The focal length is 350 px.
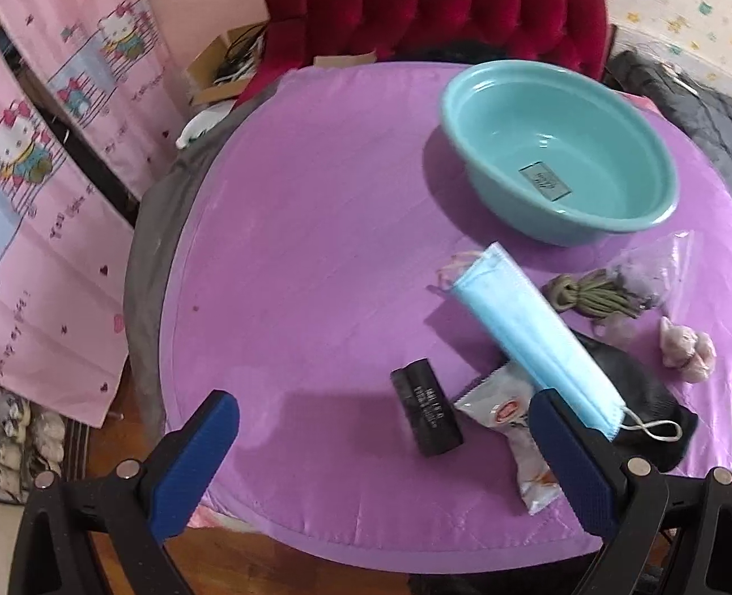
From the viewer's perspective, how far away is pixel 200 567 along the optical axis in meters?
0.781

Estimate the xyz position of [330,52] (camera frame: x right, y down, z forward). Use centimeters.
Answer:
(-13.3, -85.3, 99.4)

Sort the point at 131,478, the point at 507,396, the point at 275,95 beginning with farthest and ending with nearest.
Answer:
the point at 275,95 > the point at 507,396 > the point at 131,478

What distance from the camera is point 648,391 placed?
0.218 m

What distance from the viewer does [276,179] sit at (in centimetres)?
39.7

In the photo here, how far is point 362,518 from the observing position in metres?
0.242

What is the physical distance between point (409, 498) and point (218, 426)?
209 mm

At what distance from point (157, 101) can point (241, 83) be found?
504mm

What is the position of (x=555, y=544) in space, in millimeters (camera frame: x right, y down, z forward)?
(157, 211, 207)

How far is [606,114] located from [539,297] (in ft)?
1.001

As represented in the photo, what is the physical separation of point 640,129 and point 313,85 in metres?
0.478

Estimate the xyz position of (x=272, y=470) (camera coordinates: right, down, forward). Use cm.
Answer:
(-8.1, 14.7, 26.5)

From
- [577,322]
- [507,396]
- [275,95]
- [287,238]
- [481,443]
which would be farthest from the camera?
[275,95]

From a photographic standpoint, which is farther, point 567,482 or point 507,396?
point 507,396

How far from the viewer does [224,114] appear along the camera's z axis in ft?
3.190

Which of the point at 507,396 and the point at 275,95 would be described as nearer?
the point at 507,396

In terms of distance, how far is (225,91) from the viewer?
3.188 ft

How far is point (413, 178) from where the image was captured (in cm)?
38.0

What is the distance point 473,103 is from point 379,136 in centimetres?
12.8

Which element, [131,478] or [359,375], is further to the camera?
[359,375]

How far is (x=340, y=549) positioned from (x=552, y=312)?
252 millimetres

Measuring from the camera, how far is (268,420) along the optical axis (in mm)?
284

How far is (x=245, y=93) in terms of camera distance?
0.869 meters
